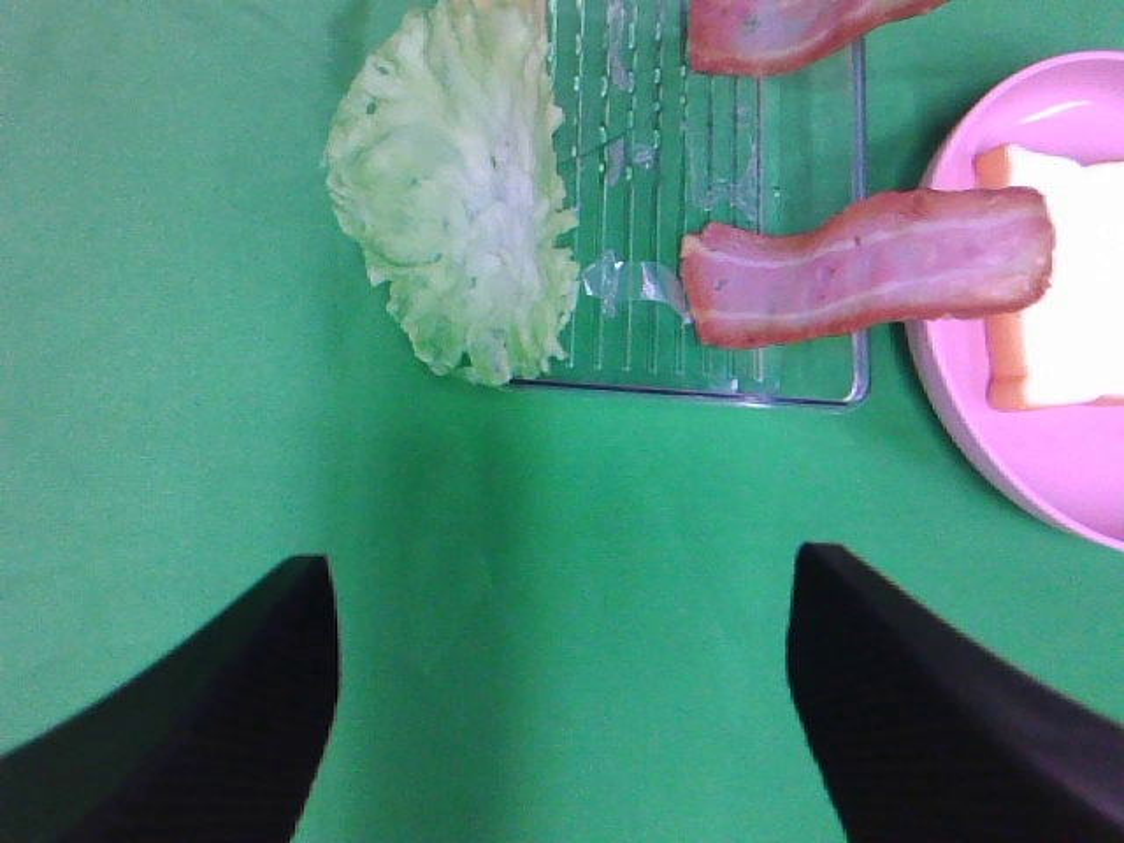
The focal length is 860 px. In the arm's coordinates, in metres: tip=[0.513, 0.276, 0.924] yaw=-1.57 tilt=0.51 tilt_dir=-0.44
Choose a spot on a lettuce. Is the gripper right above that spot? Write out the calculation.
Lettuce: at (446, 188)
Going straight down, the gripper lands at: (420, 520)
Offset right in the image: about -0.001 m
Offset up in the image: about 0.101 m
Image right, in the arm's axes = (cos(yaw), sin(yaw)) = (cos(-1.57), sin(-1.57)) = (0.001, -1.000)
Image up, in the arm's axes = (-sin(yaw), cos(yaw)) = (1.000, 0.001)
Move = offset right * image right + offset up * image up = -0.001 * (0.001, -1.000) + 0.101 * (1.000, 0.001) = (0.101, 0.001) m
Target = tip + move = (0.513, 0.276) + (0.101, 0.001) = (0.614, 0.277) m
Length of the move = sqrt(0.101^2 + 0.001^2) = 0.101 m
Lined up (within 0.02 m)? 0.101 >= 0.02, so no
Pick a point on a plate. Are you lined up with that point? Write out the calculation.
Plate: at (1056, 461)
Going straight down, the gripper lands at: (420, 520)
Offset right in the image: about 0.263 m
Offset up in the image: about 0.024 m
Image right, in the arm's axes = (cos(yaw), sin(yaw)) = (cos(-1.57), sin(-1.57)) = (0.001, -1.000)
Image up, in the arm's axes = (-sin(yaw), cos(yaw)) = (1.000, 0.001)
Move = offset right * image right + offset up * image up = 0.263 * (0.001, -1.000) + 0.024 * (1.000, 0.001) = (0.024, -0.263) m
Target = tip + move = (0.513, 0.276) + (0.024, -0.263) = (0.537, 0.013) m
Length of the move = sqrt(0.024^2 + (-0.263)^2) = 0.264 m
Lined up (within 0.02 m)? 0.264 >= 0.02, so no
